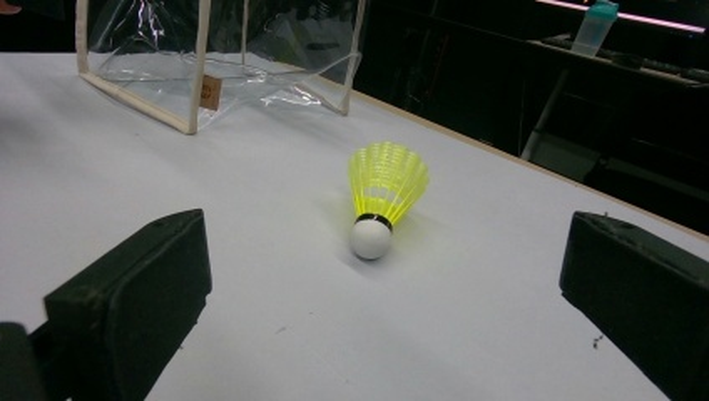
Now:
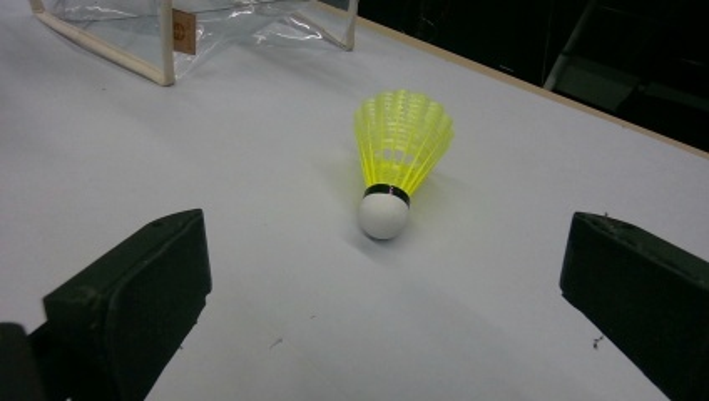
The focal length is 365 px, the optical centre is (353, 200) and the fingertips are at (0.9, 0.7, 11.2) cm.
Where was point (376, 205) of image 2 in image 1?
[365, 229]
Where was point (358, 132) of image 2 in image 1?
[351, 175]
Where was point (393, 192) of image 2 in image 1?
[379, 220]
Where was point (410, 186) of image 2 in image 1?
[393, 216]
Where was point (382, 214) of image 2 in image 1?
[369, 236]
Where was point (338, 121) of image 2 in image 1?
[333, 169]
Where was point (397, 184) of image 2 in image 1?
[382, 213]
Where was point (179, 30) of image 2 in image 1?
[206, 91]
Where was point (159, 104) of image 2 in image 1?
[183, 148]
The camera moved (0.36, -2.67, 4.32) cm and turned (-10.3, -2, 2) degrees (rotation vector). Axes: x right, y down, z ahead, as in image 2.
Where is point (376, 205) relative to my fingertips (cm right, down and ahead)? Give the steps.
Match in image 1: (365, 229)
Lens distortion: small
Without the rotation = (365, 229) rotated by (10.3, 2, -2) degrees = (378, 163)
Shift in y = 163 − 205 = -42 px
Pixels from centre = 163 − 200 = -37 px
Depth = (focal length × move down − pixels from centre × move ahead) ÷ shift = (365 × (-2.67) − (-37) × 4.32) ÷ (-42) = (-974.55 − (-159.84)) ÷ (-42) = -814.71 ÷ (-42) = 19.4 cm
Right of the camera = (x − centre x) × depth ÷ focal length = (376 − 353) × 19.4 ÷ 365 = 1.2 cm
Down from the camera = (y − centre y) × depth ÷ focal length = (205 − 200) × 19.4 ÷ 365 = 0.3 cm
Offset = (right, down, depth) − fingertips = (1.2, 0.3, 19.4) − (0.9, 0.7, 11.2) = (0.3, -0.4, 8.2) cm
Would closing now pinch that exact spot? no
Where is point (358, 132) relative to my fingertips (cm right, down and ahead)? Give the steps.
Match in image 1: (351, 175)
Lens distortion: small
Without the rotation = (351, 175) rotated by (10.3, 2, -2) degrees = (362, 107)
Shift in y = 107 − 132 = -25 px
Pixels from centre = 107 − 200 = -93 px
Depth = (focal length × move down − pixels from centre × move ahead) ÷ shift = (365 × (-2.67) − (-93) × 4.32) ÷ (-25) = (-974.55 − (-401.76)) ÷ (-25) = -572.79 ÷ (-25) = 22.9 cm
Right of the camera = (x − centre x) × depth ÷ focal length = (358 − 353) × 22.9 ÷ 365 = 0.3 cm
Down from the camera = (y − centre y) × depth ÷ focal length = (132 − 200) × 22.9 ÷ 365 = -4.3 cm
Offset = (right, down, depth) − fingertips = (0.3, -4.3, 22.9) − (0.9, 0.7, 11.2) = (-0.6, -5.0, 11.7) cm
Would closing now pinch that exact spot? no
